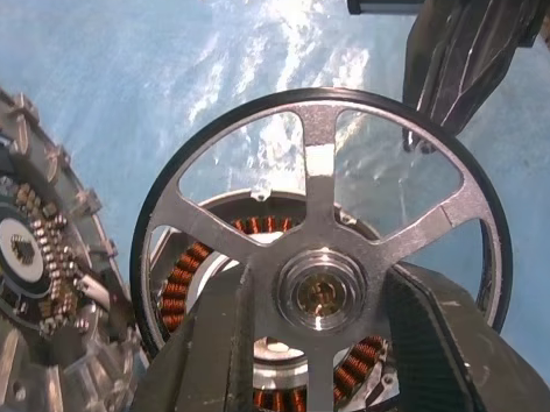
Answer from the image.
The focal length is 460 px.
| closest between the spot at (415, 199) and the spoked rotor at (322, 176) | The spoked rotor at (322, 176) |
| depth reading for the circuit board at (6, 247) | 4.1 inches |
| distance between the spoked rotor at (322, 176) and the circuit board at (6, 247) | 2.9 inches |
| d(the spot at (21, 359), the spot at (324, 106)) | 3.2 inches |
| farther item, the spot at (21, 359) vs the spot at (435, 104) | The spot at (435, 104) |
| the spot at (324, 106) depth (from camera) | 3.9 inches |
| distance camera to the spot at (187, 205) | 4.0 inches |
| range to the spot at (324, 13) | 14.1 inches |
